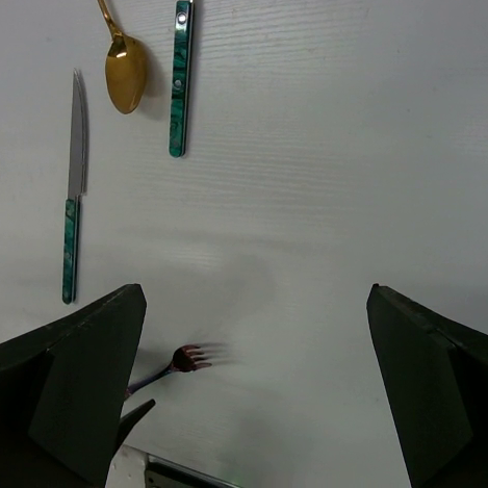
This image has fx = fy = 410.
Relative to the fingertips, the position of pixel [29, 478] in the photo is lower.
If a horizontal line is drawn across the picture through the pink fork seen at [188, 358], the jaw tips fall above it.
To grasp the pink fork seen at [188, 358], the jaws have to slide left.
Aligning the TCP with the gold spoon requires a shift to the left.
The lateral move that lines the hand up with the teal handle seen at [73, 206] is 176 mm left.
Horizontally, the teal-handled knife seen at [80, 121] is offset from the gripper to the left.
